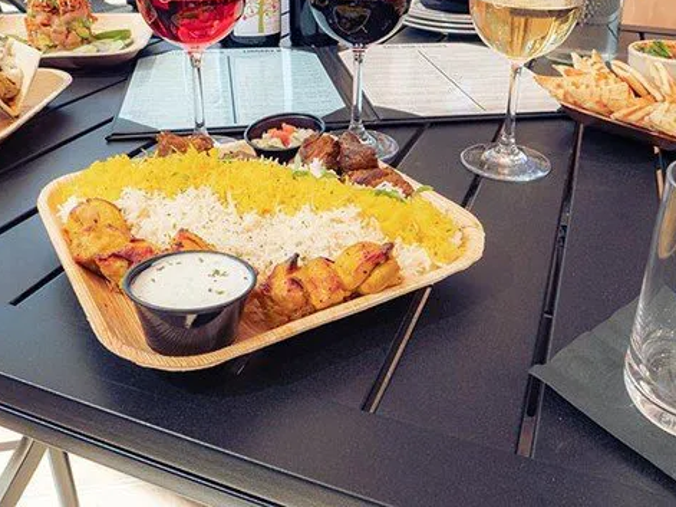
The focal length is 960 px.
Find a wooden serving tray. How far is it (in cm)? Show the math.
Location: (249, 338)
Endpoints: (81, 303), (481, 252)
Size in the image = sqrt((481 - 81)**2 + (303 - 252)**2) = 403 px
Physical size ~ 23.9 cm
Distance from the camera = focal length * physical size / size in the image = 960 * 23.9 / 403 = 56.9 cm
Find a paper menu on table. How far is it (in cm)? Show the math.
Location: (227, 88)
Endpoints: (124, 99), (330, 82)
Size in the image = sqrt((330 - 124)**2 + (99 - 82)**2) = 207 px
Physical size ~ 20.2 cm
Distance from the camera = focal length * physical size / size in the image = 960 * 20.2 / 207 = 93.7 cm
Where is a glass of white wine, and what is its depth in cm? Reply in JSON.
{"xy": [524, 10], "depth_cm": 75.2}
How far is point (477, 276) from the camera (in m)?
0.637
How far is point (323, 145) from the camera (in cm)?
70.7
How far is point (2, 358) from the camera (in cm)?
56.3
